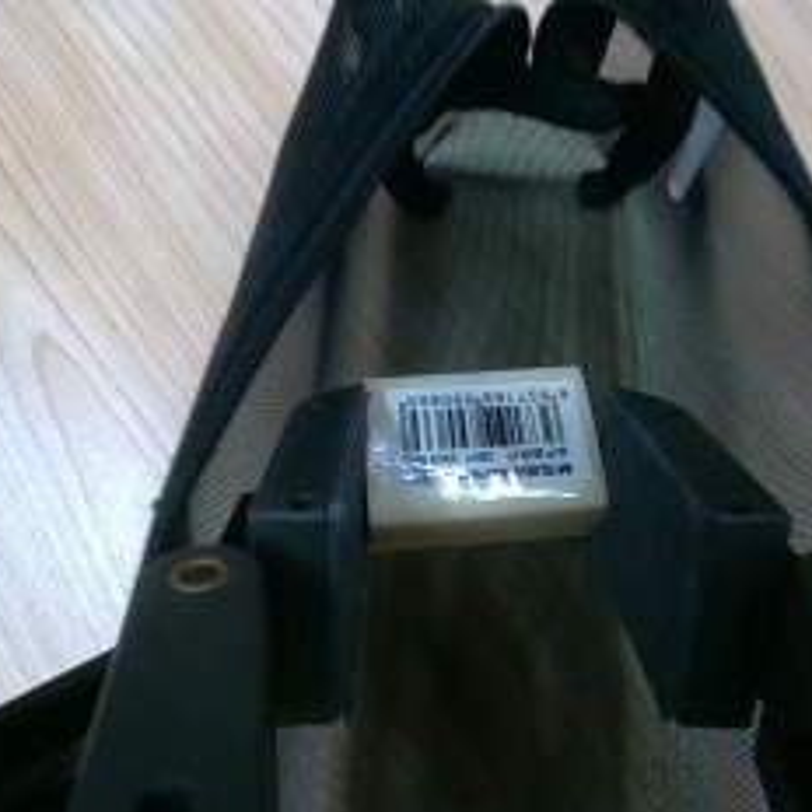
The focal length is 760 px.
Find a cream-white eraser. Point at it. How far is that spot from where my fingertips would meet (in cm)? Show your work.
Where the fingertips would meet: at (468, 463), depth ≈ 11.2 cm
Cream-white eraser: at (484, 446), depth ≈ 9.1 cm
Forward = object depth - fingertip depth = 9.1 - 11.2 = -2.1 cm
Right of the fingertips ≈ 0.0 cm
Down from the fingertips ≈ -0.3 cm
Total distance = √(forward² + right² + down²) = √((-2.1)² + 0.0² + (-0.3)²) = 2.1 cm
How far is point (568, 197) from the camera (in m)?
0.176
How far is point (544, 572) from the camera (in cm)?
15.4
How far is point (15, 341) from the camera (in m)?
0.172
